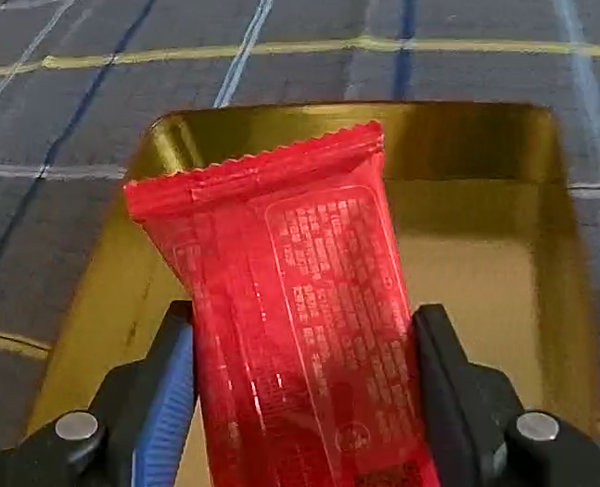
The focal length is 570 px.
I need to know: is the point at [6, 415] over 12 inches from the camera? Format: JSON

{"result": false}

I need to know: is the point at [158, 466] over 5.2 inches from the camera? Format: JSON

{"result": false}

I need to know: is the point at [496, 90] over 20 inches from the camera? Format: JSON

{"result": false}

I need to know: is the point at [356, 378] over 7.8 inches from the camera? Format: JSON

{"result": false}

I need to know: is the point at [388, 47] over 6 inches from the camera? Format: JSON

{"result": true}

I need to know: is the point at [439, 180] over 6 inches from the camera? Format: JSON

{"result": true}

